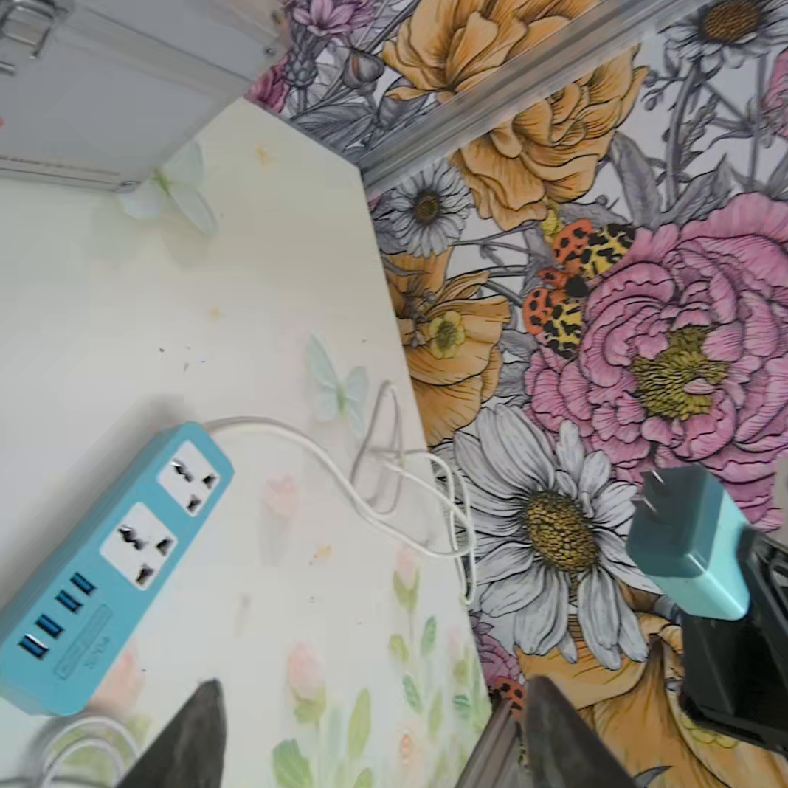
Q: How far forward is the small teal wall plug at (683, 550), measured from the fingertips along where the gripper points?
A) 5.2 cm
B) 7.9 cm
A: B
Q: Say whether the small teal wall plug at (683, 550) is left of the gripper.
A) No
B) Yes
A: A
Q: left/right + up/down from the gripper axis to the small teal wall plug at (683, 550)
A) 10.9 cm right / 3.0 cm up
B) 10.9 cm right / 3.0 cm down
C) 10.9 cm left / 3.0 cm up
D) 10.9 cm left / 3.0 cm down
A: B
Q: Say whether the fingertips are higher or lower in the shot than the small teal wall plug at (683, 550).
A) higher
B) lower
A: B
